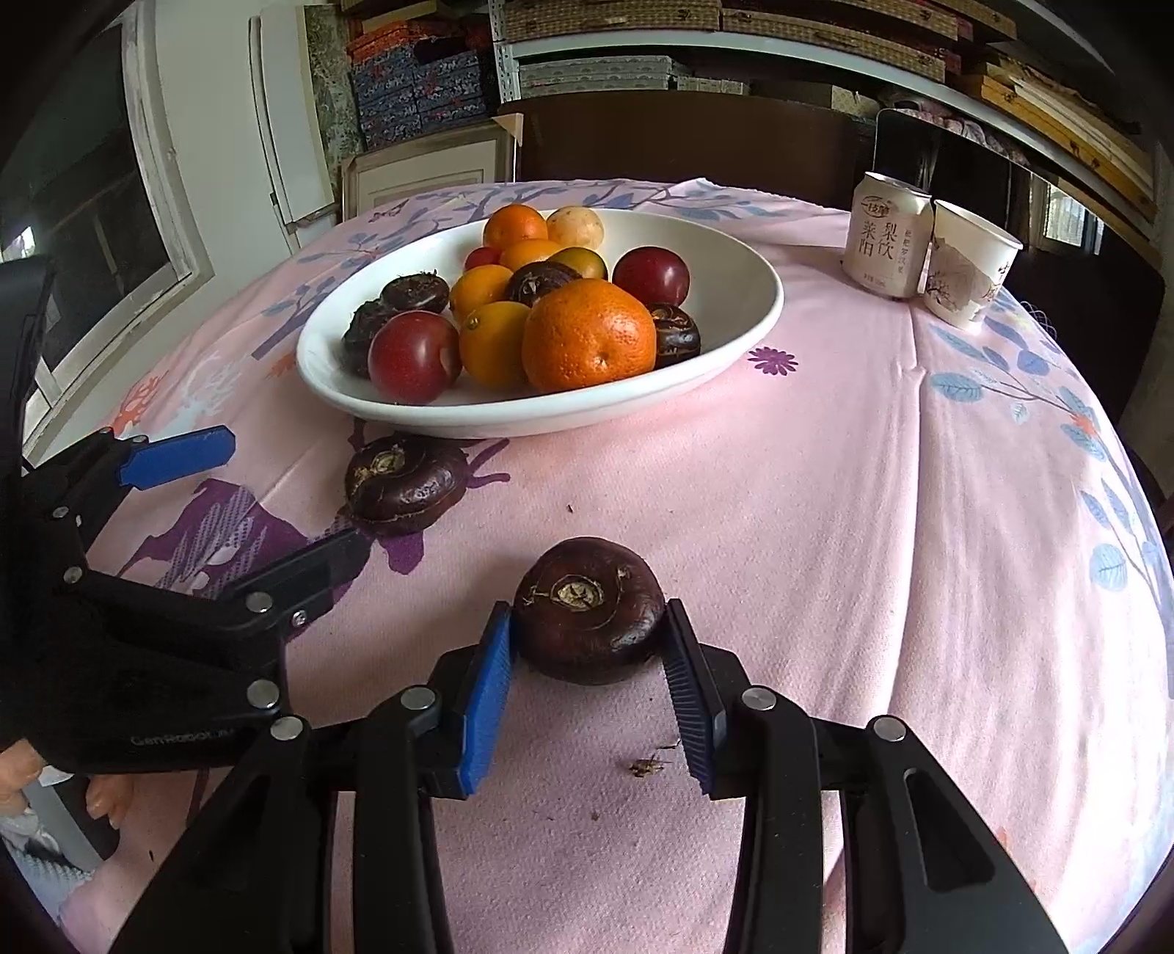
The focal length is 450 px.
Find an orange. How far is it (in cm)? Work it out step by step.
Location: (588, 332)
Opposite edges: (522, 345), (652, 318)
Size in the image = sqrt((652 - 522)^2 + (345 - 318)^2) = 133 px
Actual size ≈ 4.4 cm
Depth = focal length * actual size / size in the image = 450 * 4.4 / 133 = 14.9 cm
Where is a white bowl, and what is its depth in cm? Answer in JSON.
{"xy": [735, 289], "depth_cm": 21.9}
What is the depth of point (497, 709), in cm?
9.1
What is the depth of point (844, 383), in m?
0.192
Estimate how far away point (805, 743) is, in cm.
6.1
